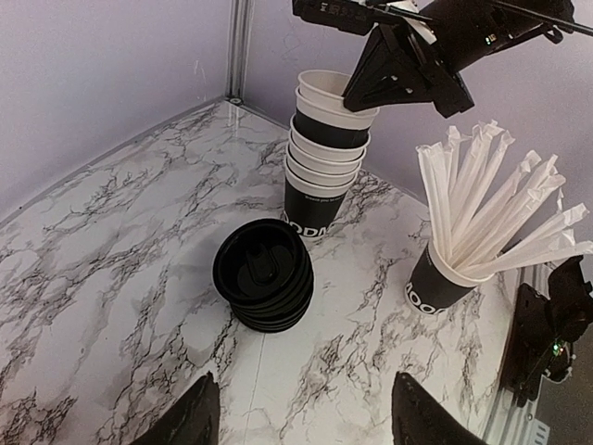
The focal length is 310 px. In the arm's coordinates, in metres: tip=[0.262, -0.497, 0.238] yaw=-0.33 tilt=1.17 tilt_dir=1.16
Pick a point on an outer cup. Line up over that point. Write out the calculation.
Outer cup: at (435, 286)
Spot straight below the gripper: (264, 437)
Error right in the picture ≈ 0.176 m
Error up in the picture ≈ 0.145 m
Picture right, in the arm's axes = (cos(yaw), sin(yaw)) = (cos(-0.33), sin(-0.33)) = (0.946, -0.324)
Picture up, in the arm's axes = (-sin(yaw), cos(yaw)) = (0.324, 0.946)
Move = error right × picture right + error up × picture up = 0.176 × (0.946, -0.324) + 0.145 × (0.324, 0.946) = (0.213, 0.080) m
New position = tip + move = (0.262, -0.497) + (0.213, 0.080) = (0.475, -0.417) m
Length of the move = √(0.213² + 0.080²) = 0.228 m
Already lined up (within 0.02 m)? 0.228 ≥ 0.02, so no
